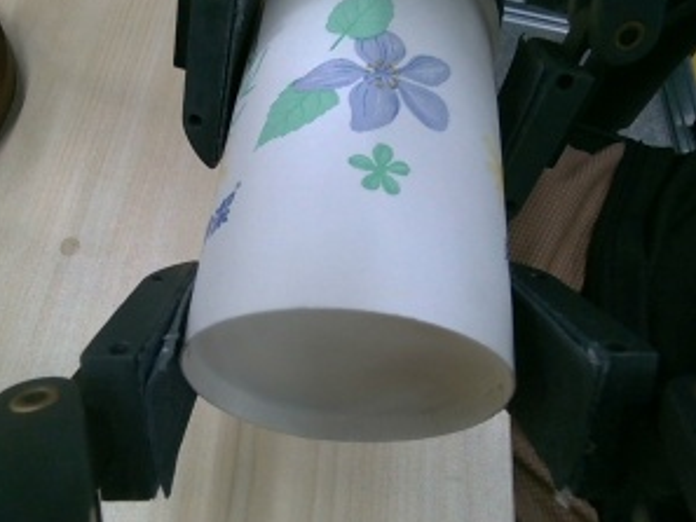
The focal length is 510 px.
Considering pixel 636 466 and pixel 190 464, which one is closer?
pixel 636 466

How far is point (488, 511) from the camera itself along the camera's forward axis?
0.515ft

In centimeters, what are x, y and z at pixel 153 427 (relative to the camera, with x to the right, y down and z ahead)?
(-2.6, 2.2, 6.5)

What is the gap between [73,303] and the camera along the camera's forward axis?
0.150 metres

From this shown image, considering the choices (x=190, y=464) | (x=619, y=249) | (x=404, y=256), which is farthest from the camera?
(x=619, y=249)

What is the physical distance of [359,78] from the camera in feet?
0.241

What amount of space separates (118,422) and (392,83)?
0.195 ft

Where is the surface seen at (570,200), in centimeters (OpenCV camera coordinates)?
(12.5, -3.4, 30.2)

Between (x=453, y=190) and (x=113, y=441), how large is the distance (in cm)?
5.6

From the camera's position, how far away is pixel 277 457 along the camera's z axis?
0.148 metres

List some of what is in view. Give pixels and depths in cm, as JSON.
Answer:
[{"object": "white paper cup", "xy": [350, 218], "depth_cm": 6.2}]

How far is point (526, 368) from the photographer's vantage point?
79mm

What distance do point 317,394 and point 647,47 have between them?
8.2 centimetres

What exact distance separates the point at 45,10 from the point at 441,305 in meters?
0.210

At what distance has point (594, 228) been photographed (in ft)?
0.967

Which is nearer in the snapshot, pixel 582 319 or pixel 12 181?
pixel 582 319

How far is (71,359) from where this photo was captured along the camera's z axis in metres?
0.144

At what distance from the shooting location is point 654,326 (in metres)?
0.250
